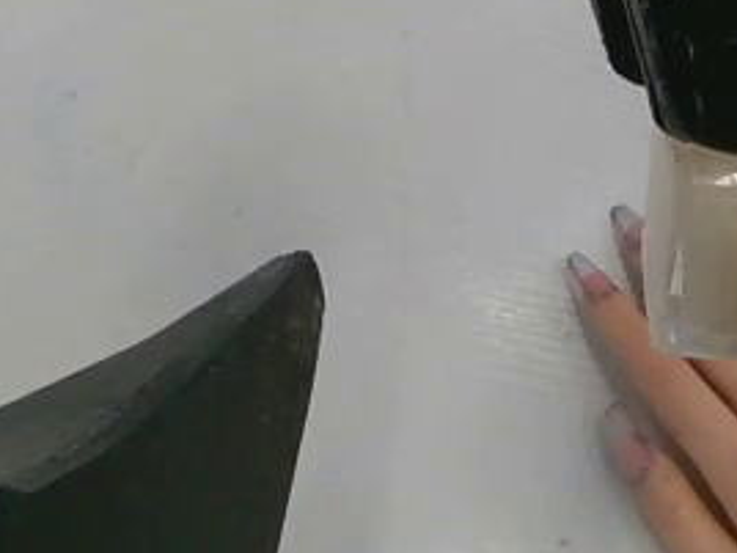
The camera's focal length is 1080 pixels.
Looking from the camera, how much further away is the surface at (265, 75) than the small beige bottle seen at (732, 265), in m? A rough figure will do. 0.26 m behind.
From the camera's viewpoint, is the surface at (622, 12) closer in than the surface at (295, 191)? yep
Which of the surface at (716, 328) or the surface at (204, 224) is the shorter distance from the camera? Pretty sure it's the surface at (716, 328).
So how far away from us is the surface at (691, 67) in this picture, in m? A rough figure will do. Somewhere near 0.12 m.
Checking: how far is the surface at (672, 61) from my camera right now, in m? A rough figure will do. 0.12 m from the camera.
